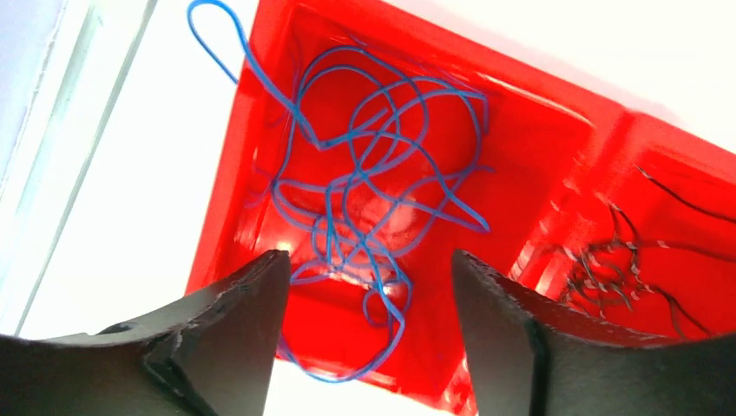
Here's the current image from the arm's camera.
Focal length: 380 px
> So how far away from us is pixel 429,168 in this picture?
20.3 centimetres.
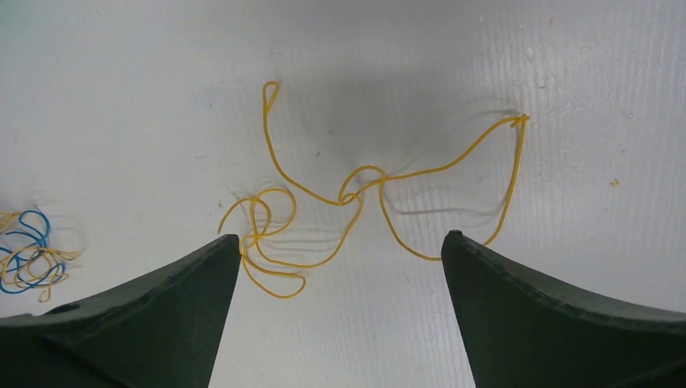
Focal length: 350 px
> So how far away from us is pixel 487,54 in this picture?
17.9 centimetres.
